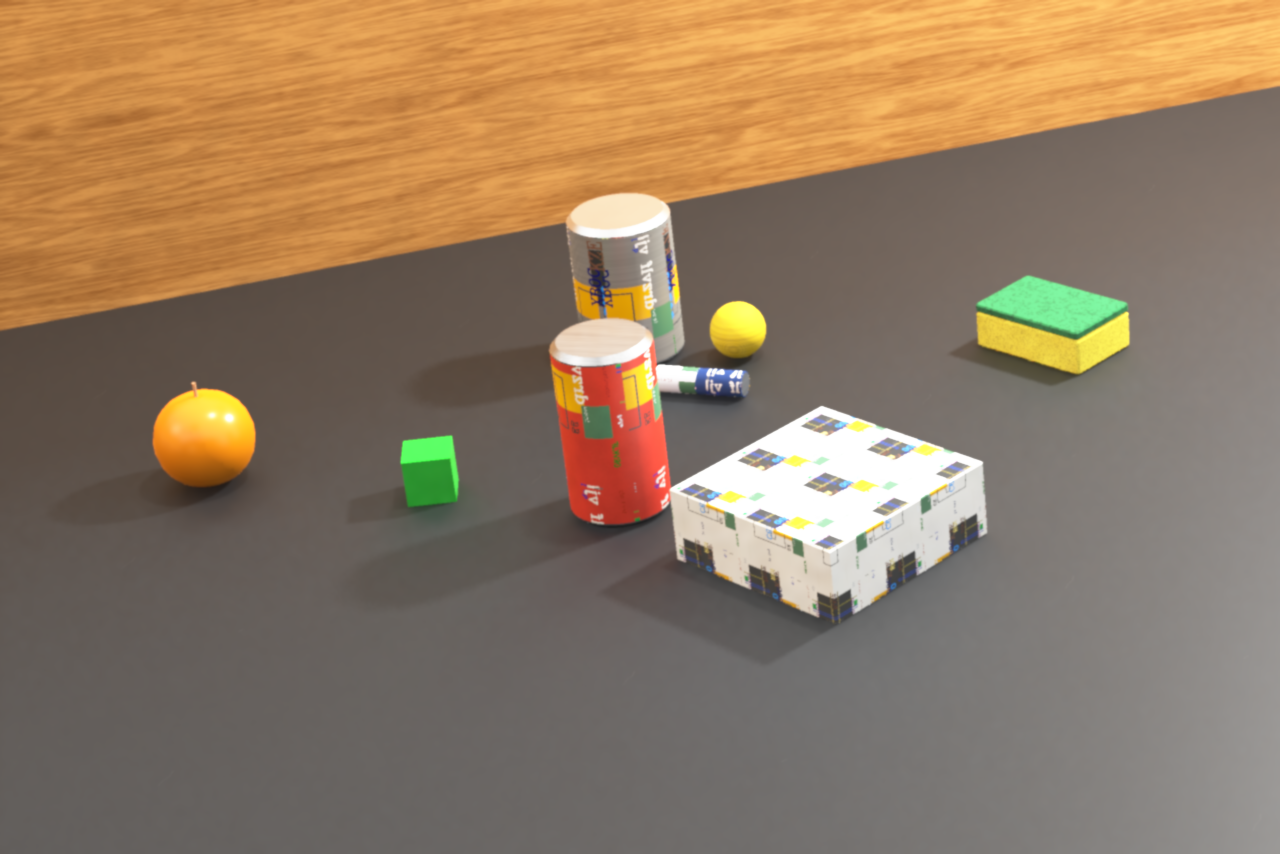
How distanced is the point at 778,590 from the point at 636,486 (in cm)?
14.3

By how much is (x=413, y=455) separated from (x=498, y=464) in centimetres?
7.2

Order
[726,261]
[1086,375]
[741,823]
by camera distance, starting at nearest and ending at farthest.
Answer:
1. [741,823]
2. [1086,375]
3. [726,261]

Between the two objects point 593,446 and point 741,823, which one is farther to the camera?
point 593,446

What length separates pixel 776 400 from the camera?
206.2cm

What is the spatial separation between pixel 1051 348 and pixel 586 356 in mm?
366

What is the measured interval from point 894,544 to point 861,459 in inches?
3.14

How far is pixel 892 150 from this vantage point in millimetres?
2464

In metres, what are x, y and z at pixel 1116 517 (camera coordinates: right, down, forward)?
(0.298, 0.057, 1.862)

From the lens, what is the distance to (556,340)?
1.896m

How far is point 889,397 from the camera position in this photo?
6.717ft

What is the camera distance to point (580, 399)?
6.167ft

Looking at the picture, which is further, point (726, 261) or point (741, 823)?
point (726, 261)

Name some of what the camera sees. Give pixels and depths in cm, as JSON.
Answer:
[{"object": "can", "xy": [611, 422], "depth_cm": 188.3}, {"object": "block", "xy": [429, 471], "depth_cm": 196.8}]

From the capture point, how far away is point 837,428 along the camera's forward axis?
1.901 metres

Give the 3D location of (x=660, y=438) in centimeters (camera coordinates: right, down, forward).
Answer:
(1.3, 0.7, 191.2)

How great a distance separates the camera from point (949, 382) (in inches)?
81.03

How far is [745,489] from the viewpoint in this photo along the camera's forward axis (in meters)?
1.840
